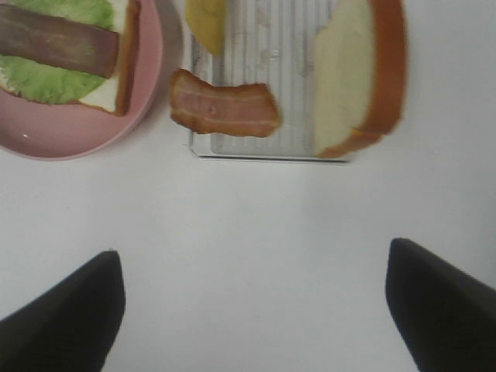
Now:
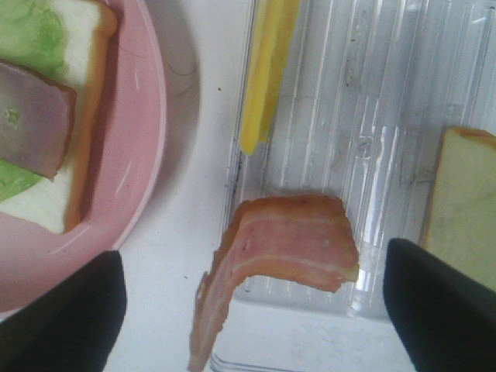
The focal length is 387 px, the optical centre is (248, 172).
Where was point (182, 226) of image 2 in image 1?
hidden
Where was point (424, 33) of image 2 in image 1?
out of view
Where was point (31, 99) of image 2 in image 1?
[98, 40]
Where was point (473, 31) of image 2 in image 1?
out of view
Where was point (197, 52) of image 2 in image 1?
[179, 18]
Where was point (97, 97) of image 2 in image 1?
[129, 41]
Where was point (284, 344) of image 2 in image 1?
[245, 178]
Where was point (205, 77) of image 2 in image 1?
[184, 30]
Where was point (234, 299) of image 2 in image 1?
[212, 154]
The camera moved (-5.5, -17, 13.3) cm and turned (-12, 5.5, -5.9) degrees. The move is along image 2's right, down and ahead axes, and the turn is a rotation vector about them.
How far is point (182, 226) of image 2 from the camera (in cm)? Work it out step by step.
Same point in image 1: hidden, so can't triangulate
Depth ≈ 21.4 cm
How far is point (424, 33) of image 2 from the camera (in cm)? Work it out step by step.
Same point in image 1: out of view, so can't triangulate
Depth ≈ 19.8 cm
